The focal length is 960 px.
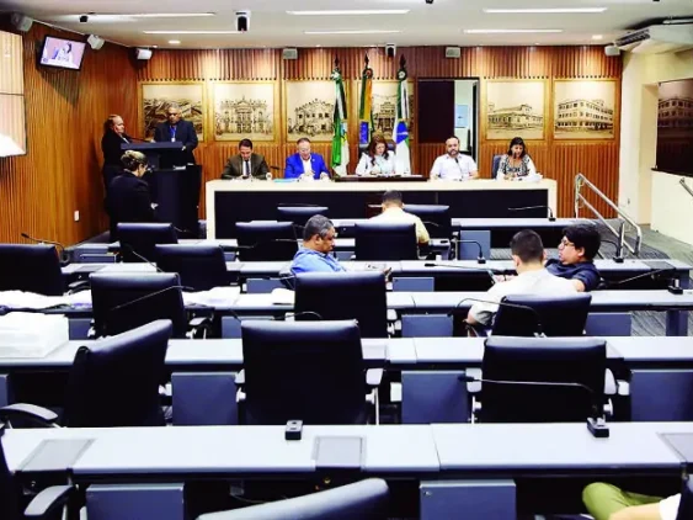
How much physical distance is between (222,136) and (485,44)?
15.1 ft

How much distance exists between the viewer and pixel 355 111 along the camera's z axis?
1591 centimetres

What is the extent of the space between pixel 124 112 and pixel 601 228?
7701 mm

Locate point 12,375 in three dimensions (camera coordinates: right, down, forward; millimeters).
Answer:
(-1453, 502, 4237)

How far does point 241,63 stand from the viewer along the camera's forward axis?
16.1 metres

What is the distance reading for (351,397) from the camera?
3.86 m

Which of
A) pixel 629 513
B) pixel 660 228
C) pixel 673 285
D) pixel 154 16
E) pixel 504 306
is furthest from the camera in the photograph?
pixel 660 228

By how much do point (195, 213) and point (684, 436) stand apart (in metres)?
10.8

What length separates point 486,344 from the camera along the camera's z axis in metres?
3.58

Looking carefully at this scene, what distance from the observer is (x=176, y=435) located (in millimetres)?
3215

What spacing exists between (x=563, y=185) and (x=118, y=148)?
7196mm

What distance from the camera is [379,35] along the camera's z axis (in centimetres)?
1398

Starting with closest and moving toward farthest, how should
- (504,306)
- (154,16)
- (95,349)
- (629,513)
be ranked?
(629,513)
(95,349)
(504,306)
(154,16)

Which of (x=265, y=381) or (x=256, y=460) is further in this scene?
(x=265, y=381)

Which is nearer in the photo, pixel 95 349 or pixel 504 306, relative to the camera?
pixel 95 349

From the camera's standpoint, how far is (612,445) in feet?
10.0

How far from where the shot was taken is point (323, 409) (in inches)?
151

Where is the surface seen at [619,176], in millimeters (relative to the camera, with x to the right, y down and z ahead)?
(4520, -1375, 15856)

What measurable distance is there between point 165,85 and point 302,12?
561cm

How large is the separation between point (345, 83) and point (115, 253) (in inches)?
325

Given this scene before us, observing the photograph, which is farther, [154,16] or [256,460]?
[154,16]

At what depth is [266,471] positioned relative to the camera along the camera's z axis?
2.90 meters

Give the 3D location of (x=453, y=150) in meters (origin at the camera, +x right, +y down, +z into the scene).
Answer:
(1.37, -1.40, 12.34)
